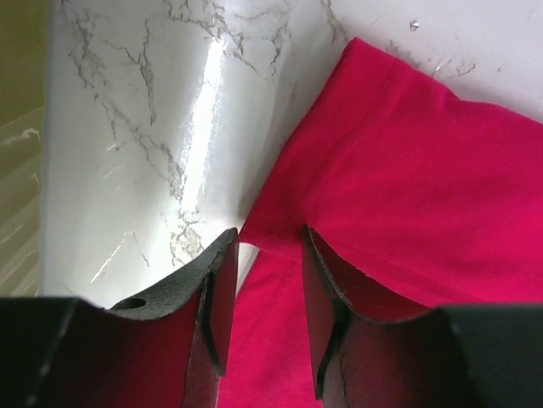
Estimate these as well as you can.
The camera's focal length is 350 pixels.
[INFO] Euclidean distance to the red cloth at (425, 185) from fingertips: 7 cm.
